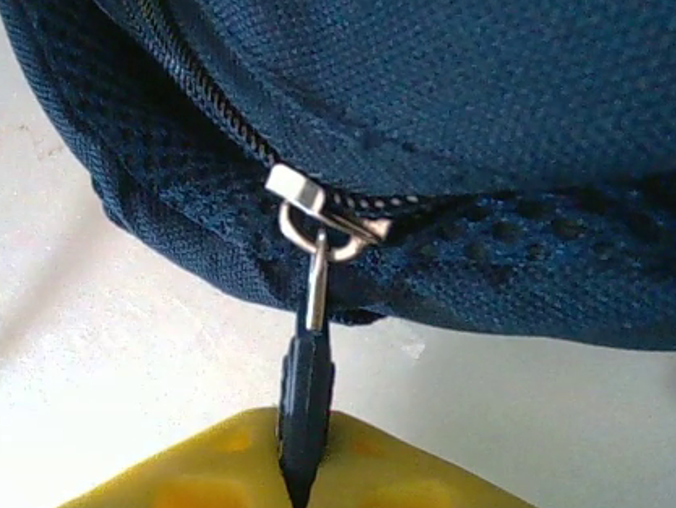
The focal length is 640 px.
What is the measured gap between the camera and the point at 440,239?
7.8cm

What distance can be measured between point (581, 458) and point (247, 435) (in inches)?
1.88

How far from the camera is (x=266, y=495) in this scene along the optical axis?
69 millimetres

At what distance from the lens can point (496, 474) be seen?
101mm

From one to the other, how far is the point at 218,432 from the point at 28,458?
0.118 meters

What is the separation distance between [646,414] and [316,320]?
0.155 ft

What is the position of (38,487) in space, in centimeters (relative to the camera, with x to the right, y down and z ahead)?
(-8.2, 6.4, 17.1)

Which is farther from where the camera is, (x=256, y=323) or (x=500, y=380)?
(x=256, y=323)

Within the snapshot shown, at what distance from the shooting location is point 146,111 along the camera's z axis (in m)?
0.096

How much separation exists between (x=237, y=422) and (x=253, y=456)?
0.011m

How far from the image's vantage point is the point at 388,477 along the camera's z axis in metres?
0.074

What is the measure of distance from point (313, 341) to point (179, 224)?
0.107 ft

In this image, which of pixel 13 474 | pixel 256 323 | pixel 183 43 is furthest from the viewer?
pixel 13 474

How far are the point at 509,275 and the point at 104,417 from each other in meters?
0.116

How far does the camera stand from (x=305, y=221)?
0.082m

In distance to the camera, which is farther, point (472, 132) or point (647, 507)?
point (647, 507)

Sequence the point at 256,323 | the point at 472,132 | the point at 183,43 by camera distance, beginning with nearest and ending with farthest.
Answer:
the point at 472,132
the point at 183,43
the point at 256,323

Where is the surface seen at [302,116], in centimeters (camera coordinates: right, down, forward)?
(-0.4, -1.6, 7.3)

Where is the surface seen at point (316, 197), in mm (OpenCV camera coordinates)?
(-3, -7, 77)

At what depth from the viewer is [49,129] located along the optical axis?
0.163m

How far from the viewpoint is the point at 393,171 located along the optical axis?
0.072m

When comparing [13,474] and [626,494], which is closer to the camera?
[626,494]

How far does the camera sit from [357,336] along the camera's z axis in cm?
11.4
